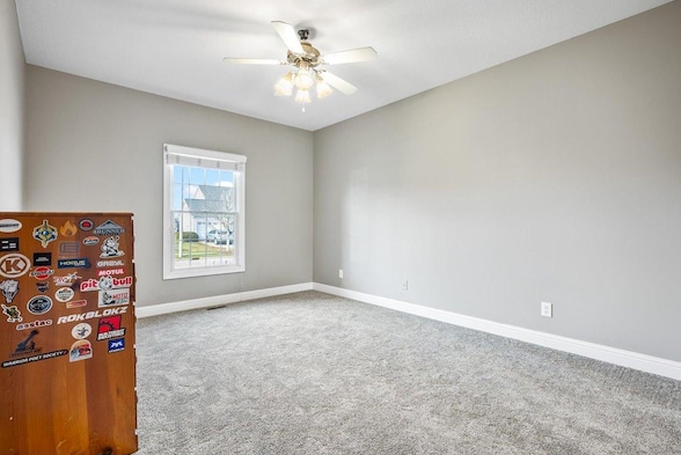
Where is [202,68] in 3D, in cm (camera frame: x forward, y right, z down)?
(353, -144, -165)

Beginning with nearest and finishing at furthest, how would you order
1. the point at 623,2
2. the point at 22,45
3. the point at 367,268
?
the point at 623,2 → the point at 22,45 → the point at 367,268

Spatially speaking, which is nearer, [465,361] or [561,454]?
[561,454]

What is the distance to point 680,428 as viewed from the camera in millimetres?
1878

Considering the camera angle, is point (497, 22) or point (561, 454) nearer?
point (561, 454)

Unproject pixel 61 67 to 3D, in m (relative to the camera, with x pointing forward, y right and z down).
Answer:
(3.51, -2.86, -1.64)

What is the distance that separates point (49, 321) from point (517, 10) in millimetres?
3498

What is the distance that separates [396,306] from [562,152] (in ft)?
8.43

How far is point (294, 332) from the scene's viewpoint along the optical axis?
3.56m

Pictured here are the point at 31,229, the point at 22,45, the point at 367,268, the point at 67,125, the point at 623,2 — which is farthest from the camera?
the point at 367,268

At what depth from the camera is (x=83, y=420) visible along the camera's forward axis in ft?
5.25

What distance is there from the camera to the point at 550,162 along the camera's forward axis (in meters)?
3.09

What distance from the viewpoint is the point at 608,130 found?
2.76 metres

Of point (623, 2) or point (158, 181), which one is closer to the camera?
point (623, 2)

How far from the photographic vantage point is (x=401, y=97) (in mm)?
4325

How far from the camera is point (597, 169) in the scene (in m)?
2.82

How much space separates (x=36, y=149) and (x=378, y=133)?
3.86 meters

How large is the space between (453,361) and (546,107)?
8.02ft

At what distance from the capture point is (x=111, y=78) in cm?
376

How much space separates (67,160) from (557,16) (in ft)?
15.8

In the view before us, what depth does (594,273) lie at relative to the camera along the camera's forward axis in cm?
285

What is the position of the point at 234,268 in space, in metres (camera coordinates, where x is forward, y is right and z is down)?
(4.95, -1.54, 0.59)

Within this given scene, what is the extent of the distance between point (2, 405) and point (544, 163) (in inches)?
155
